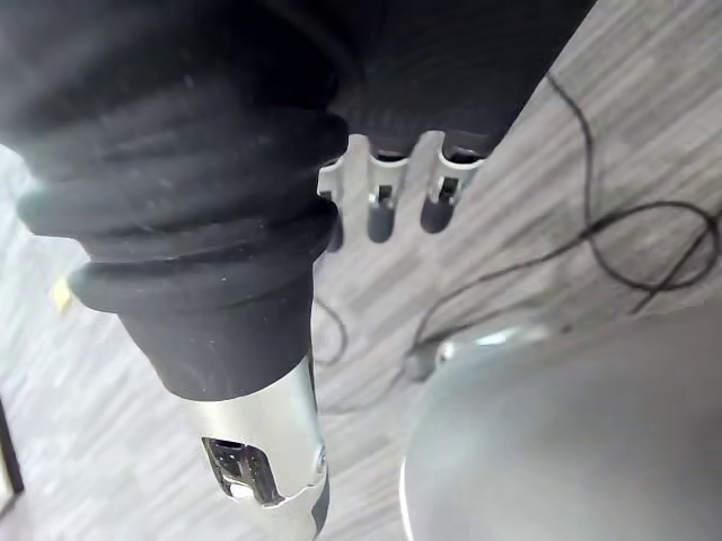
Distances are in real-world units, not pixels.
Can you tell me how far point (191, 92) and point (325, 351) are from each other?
0.58 m

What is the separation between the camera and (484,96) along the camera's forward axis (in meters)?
0.10

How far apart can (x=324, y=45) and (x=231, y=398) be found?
66mm

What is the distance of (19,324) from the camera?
1235 millimetres

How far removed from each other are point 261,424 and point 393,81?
84 millimetres

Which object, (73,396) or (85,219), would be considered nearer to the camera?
(85,219)

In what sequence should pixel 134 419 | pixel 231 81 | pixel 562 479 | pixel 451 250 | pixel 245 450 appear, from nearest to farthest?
pixel 231 81
pixel 245 450
pixel 562 479
pixel 451 250
pixel 134 419

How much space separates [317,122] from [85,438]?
1279 millimetres

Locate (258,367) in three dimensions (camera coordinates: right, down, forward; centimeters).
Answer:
(-1.8, 1.6, 6.6)

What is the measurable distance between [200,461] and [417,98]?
87.4 centimetres

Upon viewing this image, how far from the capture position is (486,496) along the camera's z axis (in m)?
0.19

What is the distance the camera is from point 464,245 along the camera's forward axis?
1.632ft

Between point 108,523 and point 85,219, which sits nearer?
point 85,219

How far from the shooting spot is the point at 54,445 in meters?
1.06

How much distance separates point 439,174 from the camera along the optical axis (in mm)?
157

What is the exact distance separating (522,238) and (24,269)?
5.303ft

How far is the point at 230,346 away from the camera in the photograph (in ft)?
0.20

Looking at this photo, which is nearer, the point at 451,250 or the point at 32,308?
the point at 451,250

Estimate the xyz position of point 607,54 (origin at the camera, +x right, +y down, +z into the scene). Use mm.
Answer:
(331, -297, 435)

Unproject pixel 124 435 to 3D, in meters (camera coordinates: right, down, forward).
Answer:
(-0.589, 0.394, 0.887)

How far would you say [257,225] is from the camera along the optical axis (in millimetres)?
57

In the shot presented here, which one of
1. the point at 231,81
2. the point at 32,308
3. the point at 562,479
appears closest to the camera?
the point at 231,81

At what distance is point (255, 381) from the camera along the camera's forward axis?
6.6 centimetres
